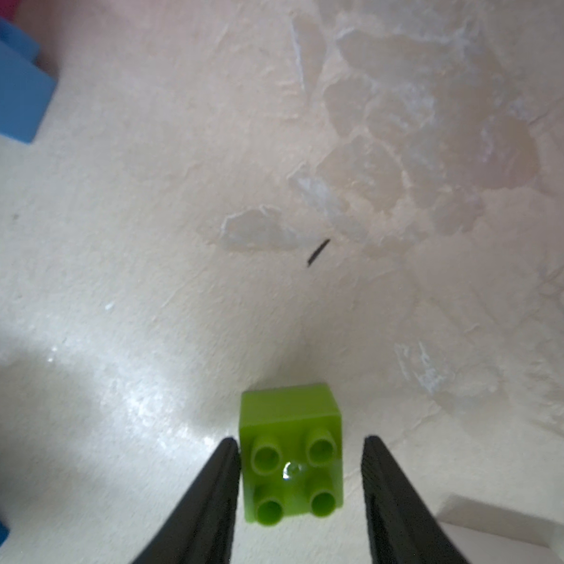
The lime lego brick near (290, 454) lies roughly 0.2 inches from the fingertips.
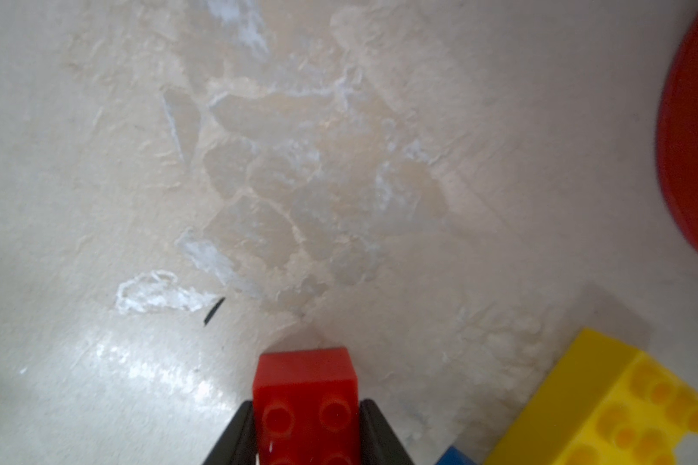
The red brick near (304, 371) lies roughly 0.7 inches from the fingertips.
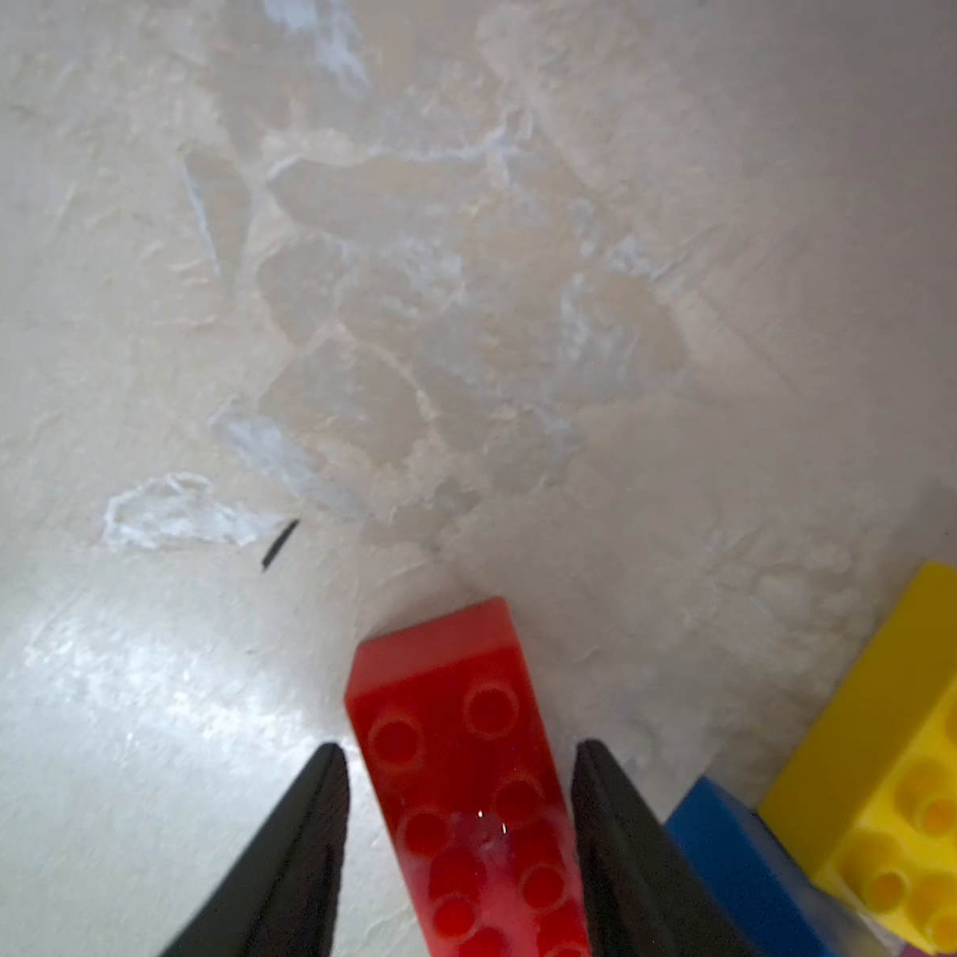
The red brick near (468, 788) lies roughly 0.2 inches from the fingertips.
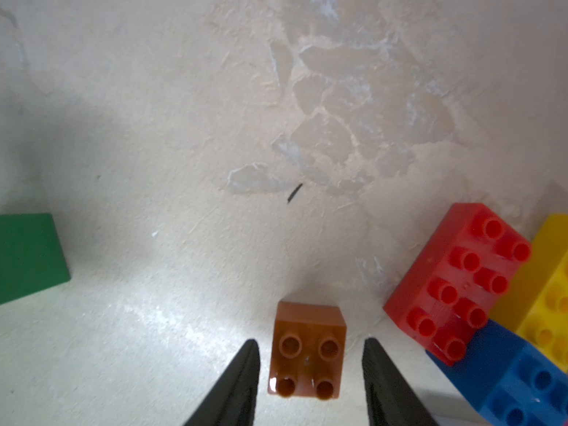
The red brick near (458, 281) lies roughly 2.8 inches from the fingertips.
